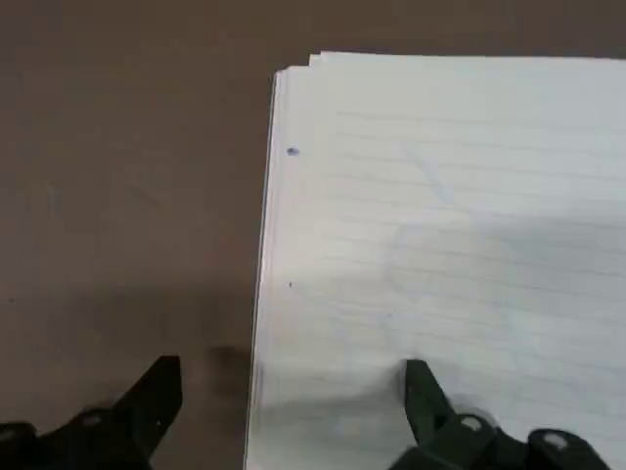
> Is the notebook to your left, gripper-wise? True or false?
false
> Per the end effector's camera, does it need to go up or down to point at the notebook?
up
